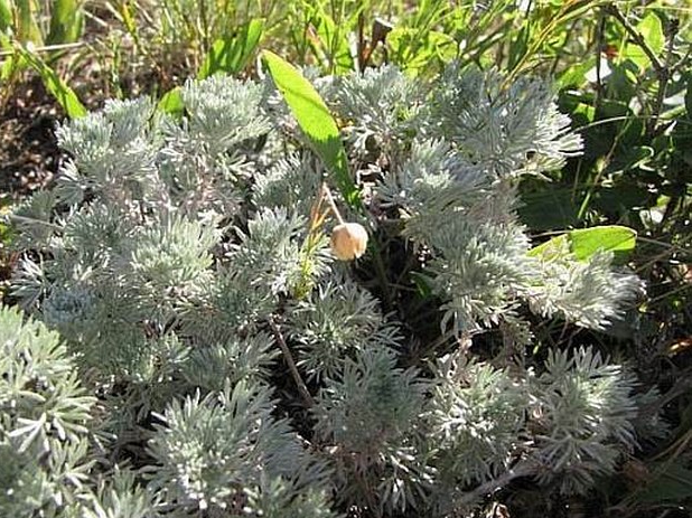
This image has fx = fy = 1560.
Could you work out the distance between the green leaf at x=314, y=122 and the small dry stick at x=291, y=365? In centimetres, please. 7.5
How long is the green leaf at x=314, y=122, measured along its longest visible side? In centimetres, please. 5.1
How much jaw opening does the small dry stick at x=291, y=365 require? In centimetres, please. 0.2
